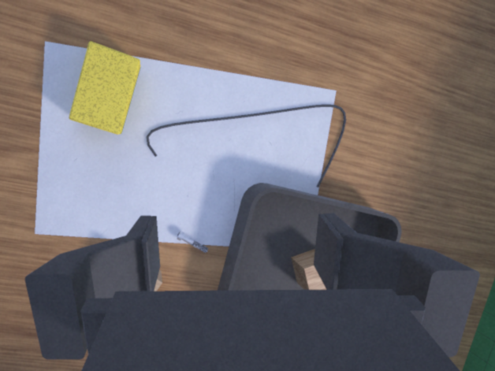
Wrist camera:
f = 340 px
need to line up on the sponge at (105, 88), how much each way
(in cm)
12 to the left, 5 up

need to line up on the cube at (307, 272), how much each way
(in cm)
12 to the right, 18 down

need to line up on the bolt at (191, 242), how much each way
(in cm)
4 to the left, 15 down

need to line up on pixel (39, 104), how much each way
(in cm)
21 to the left, 3 up

how far forward must the claw go to be level with the bolt at (191, 242)
(in cm)
27

Project the fingertip-to-sponge at (105, 88) vector onto the approach axis: how long is it, in cm?
26

